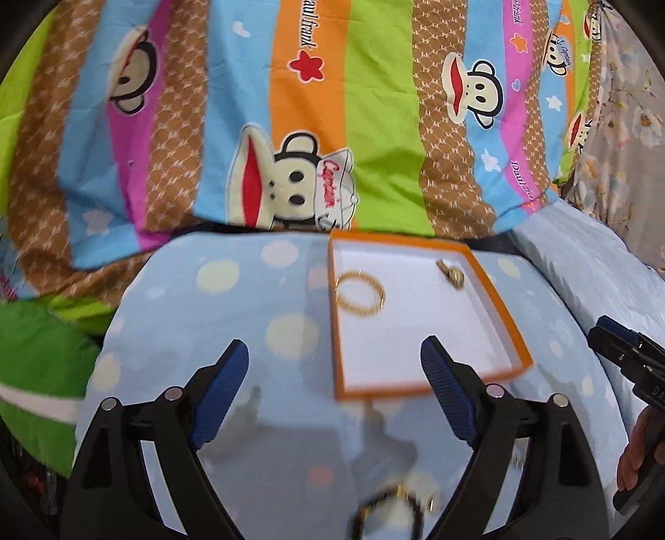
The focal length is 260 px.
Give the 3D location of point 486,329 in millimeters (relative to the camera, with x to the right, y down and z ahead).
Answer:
(187, 72, 265)

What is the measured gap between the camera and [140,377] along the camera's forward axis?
0.168 metres

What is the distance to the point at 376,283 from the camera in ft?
0.967

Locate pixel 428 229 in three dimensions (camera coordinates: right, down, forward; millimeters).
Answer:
(180, -75, 450)

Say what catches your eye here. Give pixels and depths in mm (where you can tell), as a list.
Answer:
- orange-rimmed white tray (512,330): 235 mm
- blurred dark-and-gold bracelet (395,511)
- gold bangle (360,294)
- striped cartoon-monkey quilt (333,124): 378 mm
- gold watch (452,274): 319 mm

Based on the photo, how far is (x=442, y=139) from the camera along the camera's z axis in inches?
16.93

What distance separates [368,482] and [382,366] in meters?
0.107

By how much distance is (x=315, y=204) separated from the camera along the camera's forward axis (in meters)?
0.392

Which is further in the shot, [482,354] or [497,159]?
[497,159]

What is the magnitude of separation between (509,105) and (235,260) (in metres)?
0.736

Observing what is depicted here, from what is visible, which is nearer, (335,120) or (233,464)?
(233,464)

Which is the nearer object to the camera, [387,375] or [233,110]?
[387,375]

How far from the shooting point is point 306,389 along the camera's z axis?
195 mm

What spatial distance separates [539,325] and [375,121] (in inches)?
16.78

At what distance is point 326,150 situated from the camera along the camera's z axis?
0.391 m

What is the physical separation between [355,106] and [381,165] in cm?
11.9

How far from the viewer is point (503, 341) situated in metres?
0.246

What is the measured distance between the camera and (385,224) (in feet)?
1.413
